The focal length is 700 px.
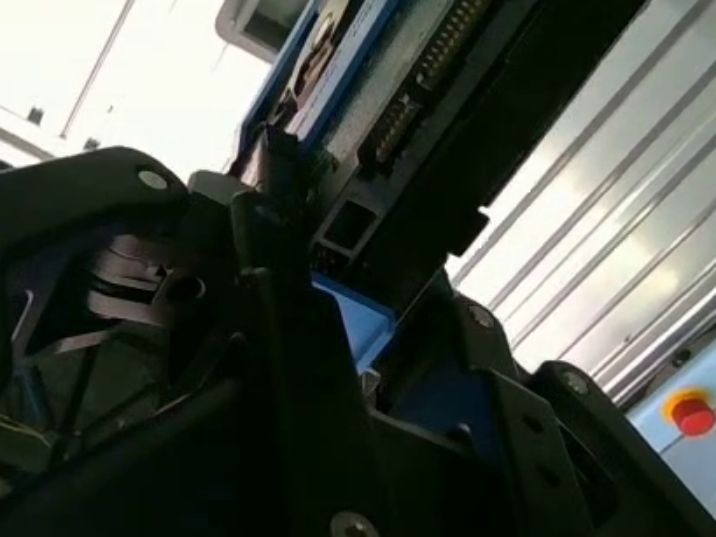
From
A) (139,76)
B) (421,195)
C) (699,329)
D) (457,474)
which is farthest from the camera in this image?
(699,329)

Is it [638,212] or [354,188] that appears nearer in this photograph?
[354,188]

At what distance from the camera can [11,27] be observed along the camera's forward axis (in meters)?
0.399

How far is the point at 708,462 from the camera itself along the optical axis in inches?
24.58

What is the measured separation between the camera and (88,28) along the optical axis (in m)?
0.406

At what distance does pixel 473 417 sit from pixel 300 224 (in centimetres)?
4.4

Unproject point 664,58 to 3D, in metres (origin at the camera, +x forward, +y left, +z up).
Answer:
(0.458, -0.196, 0.135)

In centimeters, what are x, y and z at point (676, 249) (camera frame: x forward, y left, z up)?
(54.0, -23.6, 1.5)

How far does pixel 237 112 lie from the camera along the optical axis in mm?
445

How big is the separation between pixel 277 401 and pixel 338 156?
64mm

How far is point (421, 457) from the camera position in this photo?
0.094m

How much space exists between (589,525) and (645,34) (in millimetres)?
428

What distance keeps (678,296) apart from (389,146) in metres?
0.511

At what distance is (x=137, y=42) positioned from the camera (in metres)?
0.414

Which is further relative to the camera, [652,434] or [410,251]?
[652,434]

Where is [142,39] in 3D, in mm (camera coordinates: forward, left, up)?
(413, 133, 142)

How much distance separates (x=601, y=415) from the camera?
4.88 inches

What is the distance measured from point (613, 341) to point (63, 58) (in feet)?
1.529

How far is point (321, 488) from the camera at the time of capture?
0.073m

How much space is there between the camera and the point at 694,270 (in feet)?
1.813

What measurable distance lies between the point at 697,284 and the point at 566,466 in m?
0.516

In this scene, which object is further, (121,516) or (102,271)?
(102,271)

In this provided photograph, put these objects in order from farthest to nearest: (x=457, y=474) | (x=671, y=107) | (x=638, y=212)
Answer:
(x=638, y=212)
(x=671, y=107)
(x=457, y=474)
